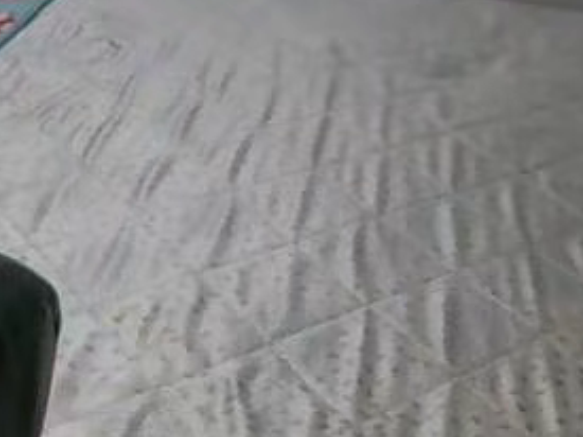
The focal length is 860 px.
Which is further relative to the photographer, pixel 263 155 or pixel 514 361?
pixel 263 155

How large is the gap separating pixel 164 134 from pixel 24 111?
0.485ft

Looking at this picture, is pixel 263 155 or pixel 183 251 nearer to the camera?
pixel 183 251

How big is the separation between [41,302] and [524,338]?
0.625 metres

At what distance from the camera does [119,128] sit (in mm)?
877

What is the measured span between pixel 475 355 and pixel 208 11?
0.669m

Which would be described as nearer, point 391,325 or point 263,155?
point 391,325

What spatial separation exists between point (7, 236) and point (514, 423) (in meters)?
0.425

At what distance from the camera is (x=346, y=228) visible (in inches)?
30.43

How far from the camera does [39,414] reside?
0.095 meters

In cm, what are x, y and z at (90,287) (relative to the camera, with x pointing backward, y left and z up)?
(-66.8, 15.7, -5.4)

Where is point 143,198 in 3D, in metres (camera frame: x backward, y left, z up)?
(-0.776, 0.133, 0.017)

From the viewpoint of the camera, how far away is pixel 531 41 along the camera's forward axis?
1.195 m

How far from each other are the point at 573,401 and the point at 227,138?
16.76 inches

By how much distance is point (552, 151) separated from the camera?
93.9cm

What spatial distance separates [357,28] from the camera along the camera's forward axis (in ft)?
3.807

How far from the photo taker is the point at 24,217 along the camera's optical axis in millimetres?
734

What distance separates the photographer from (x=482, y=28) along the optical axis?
1213 mm

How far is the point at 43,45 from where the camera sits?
39.87 inches

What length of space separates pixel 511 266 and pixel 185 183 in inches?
11.90

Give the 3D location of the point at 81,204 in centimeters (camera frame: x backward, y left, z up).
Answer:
(-76.0, 18.5, 1.1)
